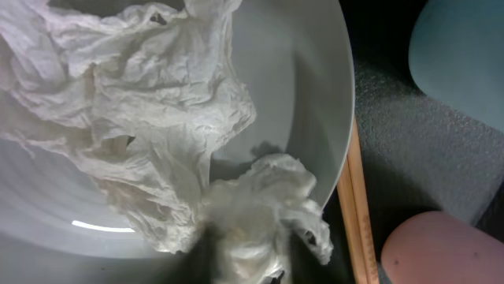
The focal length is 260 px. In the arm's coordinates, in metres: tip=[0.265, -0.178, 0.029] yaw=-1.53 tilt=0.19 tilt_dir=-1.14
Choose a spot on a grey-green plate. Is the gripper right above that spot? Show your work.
Grey-green plate: pixel (299, 87)
Spot straight below the gripper: (250, 233)
Gap right in the picture ≈ 0.028 m
Gap up in the picture ≈ 0.047 m
Picture right, in the arm's axes = (cos(yaw), sin(yaw)) = (cos(-1.53), sin(-1.53)) = (0.041, -0.999)
Picture up, in the arm's axes = (-sin(yaw), cos(yaw)) = (0.999, 0.041)
Move = gap right × picture right + gap up × picture up = 0.028 × (0.041, -0.999) + 0.047 × (0.999, 0.041) = (0.048, -0.026) m
Goal = tip + move = (0.265, -0.178) + (0.048, -0.026) = (0.313, -0.204) m
Distance to move = √(0.048² + (-0.026)²) = 0.055 m
Lined up (within 0.02 m)? 0.055 ≥ 0.02, so no
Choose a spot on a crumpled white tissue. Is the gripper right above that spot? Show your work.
Crumpled white tissue: pixel (157, 102)
Spot straight below the gripper: (250, 233)
Gap right in the picture ≈ -0.031 m
Gap up in the picture ≈ 0.045 m
Picture right, in the arm's axes = (cos(yaw), sin(yaw)) = (cos(-1.53), sin(-1.53)) = (0.041, -0.999)
Picture up, in the arm's axes = (-sin(yaw), cos(yaw)) = (0.999, 0.041)
Move = gap right × picture right + gap up × picture up = -0.031 × (0.041, -0.999) + 0.045 × (0.999, 0.041) = (0.044, 0.033) m
Goal = tip + move = (0.265, -0.178) + (0.044, 0.033) = (0.309, -0.145) m
Distance to move = √(0.044² + 0.033²) = 0.055 m
Lined up (within 0.02 m)? 0.055 ≥ 0.02, so no
